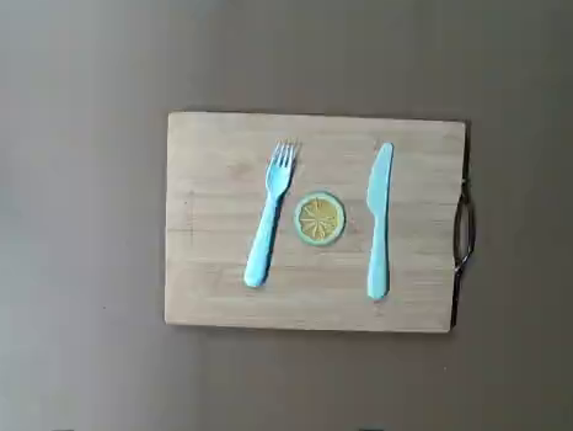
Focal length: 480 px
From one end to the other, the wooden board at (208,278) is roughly thirty-six centimetres.
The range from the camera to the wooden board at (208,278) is fifty-five centimetres.
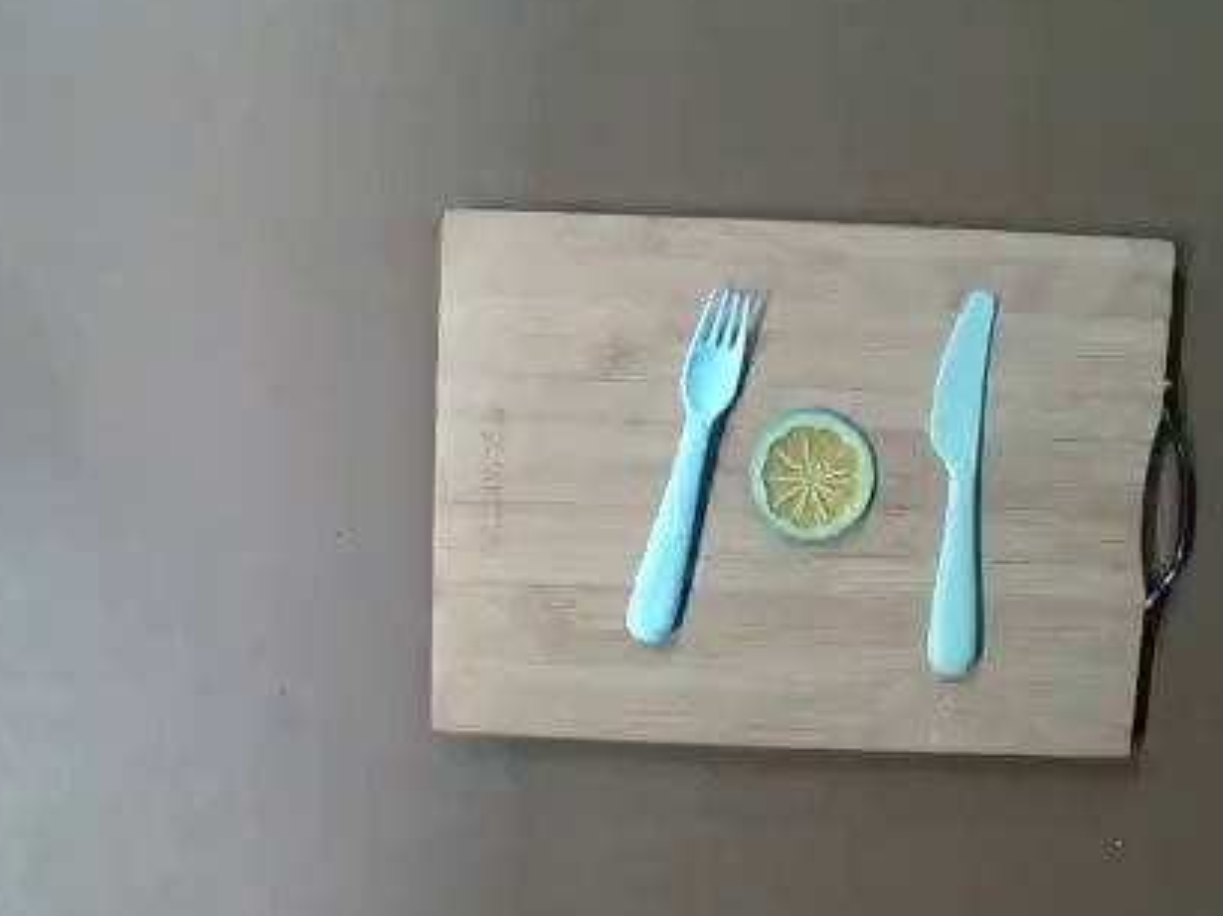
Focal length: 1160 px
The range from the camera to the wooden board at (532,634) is fifty-five centimetres.
